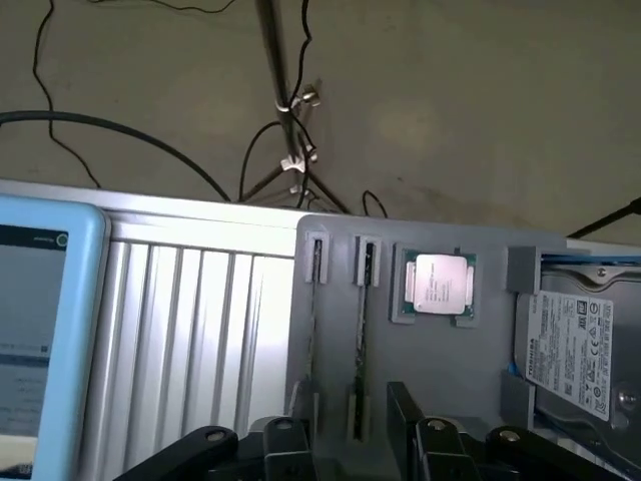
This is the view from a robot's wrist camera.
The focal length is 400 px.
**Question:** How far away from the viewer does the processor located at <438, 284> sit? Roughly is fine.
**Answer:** 28 cm

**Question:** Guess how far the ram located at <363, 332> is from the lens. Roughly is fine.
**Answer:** 29 cm

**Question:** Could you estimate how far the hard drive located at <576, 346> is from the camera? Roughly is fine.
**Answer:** 22 cm

